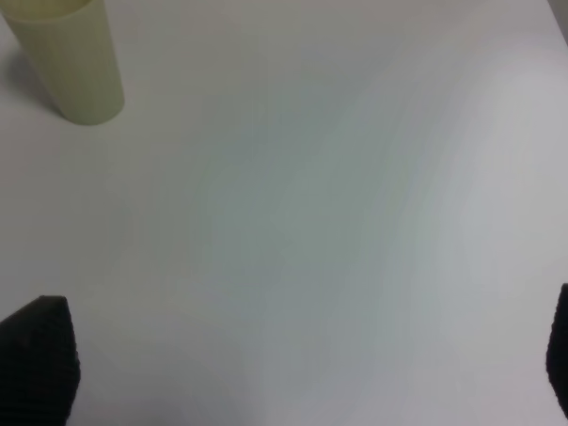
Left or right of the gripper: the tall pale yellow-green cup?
left

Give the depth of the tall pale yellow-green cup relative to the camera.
approximately 40.3 centimetres

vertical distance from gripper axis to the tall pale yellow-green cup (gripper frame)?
up: 0.8 centimetres

